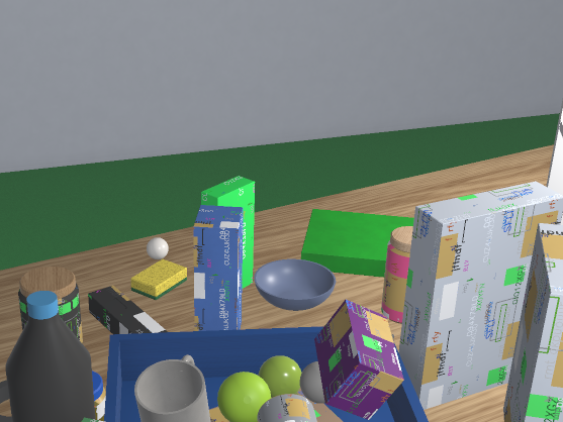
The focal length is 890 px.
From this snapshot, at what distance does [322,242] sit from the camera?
162.2 cm

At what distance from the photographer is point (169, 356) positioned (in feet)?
4.156

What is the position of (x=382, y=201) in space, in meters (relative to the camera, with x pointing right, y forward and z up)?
(0.210, 1.877, 0.020)

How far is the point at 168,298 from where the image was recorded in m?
1.493

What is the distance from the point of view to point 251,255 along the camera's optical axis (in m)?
1.521

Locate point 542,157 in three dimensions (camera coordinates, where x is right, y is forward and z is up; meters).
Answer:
(0.611, 2.129, 0.124)

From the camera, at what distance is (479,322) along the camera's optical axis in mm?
1227

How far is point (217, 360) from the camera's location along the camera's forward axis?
4.202 feet

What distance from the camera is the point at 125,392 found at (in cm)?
125.1

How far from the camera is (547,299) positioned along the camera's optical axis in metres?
0.991

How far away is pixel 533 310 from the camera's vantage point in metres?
1.086
